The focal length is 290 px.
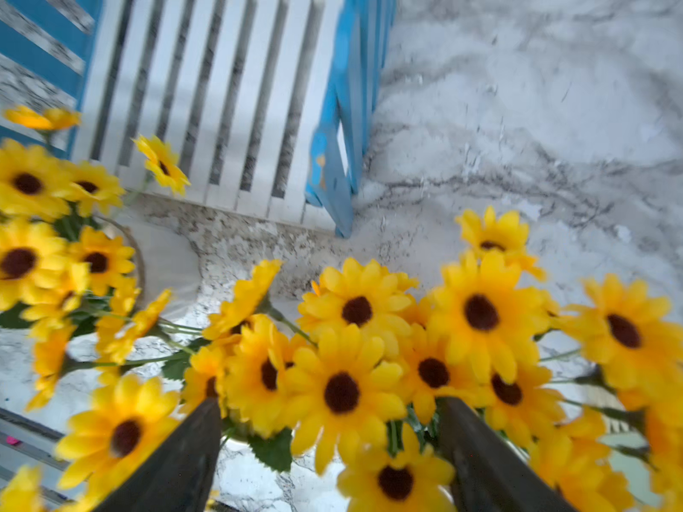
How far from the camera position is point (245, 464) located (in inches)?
10.15

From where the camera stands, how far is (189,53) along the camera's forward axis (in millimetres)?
260

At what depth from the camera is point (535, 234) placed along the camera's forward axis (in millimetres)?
249

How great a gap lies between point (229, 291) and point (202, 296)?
27 millimetres

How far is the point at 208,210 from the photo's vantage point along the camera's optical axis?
0.877ft

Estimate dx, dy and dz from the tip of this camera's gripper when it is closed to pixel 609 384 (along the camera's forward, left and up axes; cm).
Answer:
(0.9, -9.7, 0.9)

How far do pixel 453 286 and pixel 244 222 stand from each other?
205 mm

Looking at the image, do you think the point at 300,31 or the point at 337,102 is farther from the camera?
the point at 300,31

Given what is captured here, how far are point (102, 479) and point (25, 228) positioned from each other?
0.358 feet

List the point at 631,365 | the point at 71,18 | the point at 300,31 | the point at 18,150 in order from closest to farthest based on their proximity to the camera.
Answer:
the point at 631,365 < the point at 18,150 < the point at 300,31 < the point at 71,18

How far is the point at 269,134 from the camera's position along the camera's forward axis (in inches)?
9.87

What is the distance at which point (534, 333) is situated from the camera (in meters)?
0.108

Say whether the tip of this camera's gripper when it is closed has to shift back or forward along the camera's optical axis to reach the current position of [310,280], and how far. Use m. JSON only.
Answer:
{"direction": "forward", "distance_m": 0.163}

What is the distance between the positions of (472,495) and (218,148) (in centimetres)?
28.2

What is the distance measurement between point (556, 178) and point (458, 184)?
7.8cm

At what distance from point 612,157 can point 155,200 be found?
40.7cm

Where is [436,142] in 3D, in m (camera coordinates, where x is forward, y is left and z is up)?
(0.258, -0.082, 0.093)

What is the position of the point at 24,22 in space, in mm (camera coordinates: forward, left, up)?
(287, 346, 236)

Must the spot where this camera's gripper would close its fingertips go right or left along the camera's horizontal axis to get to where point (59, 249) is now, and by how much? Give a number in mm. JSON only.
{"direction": "left", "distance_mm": 127}

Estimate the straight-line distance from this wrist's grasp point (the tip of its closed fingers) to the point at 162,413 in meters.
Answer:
0.064

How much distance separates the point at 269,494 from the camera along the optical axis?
0.256m

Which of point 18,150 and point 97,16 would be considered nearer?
point 18,150

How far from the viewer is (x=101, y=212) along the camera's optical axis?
0.537 ft

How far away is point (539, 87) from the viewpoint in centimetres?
25.5

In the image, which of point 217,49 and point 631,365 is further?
point 217,49

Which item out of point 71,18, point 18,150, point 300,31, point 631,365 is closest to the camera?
point 631,365

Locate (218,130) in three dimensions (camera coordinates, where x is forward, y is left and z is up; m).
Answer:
(0.255, 0.114, 0.107)
